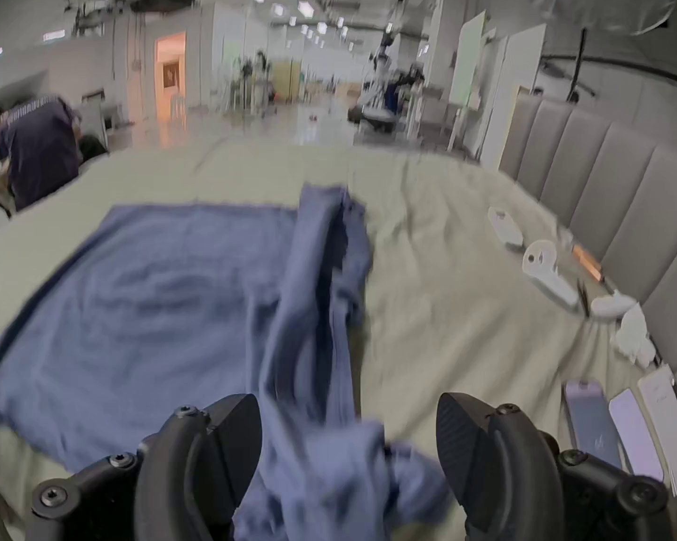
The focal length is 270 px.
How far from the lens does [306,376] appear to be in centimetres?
24.7

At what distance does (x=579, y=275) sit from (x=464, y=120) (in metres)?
3.75

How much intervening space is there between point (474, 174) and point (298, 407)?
1008 millimetres

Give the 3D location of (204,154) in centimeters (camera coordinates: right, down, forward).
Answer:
(-52.3, -45.2, 90.0)

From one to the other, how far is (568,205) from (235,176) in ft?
3.01

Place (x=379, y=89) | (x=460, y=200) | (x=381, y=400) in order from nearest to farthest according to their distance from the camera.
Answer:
(x=381, y=400) → (x=460, y=200) → (x=379, y=89)

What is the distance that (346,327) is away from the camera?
1.008ft

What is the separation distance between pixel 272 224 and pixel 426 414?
1.270 ft

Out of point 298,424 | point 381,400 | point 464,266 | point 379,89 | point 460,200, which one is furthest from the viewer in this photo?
point 379,89

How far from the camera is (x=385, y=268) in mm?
399

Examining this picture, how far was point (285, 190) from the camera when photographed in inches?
24.13

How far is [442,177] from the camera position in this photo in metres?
0.82

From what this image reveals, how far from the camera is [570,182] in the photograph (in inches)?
20.11

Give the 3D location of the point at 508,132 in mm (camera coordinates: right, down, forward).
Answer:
(623, -524, 781)

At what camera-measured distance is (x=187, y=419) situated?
69mm

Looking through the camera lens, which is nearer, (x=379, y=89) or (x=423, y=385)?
(x=423, y=385)

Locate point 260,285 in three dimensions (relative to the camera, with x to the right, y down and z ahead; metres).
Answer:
(-0.103, 0.019, 0.344)

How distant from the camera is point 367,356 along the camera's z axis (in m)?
0.28

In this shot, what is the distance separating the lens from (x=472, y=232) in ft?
1.70

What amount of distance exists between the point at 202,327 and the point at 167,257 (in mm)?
175

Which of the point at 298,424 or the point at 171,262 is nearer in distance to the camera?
the point at 298,424

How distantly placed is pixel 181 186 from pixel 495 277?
773 millimetres

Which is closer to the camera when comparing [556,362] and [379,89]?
[556,362]
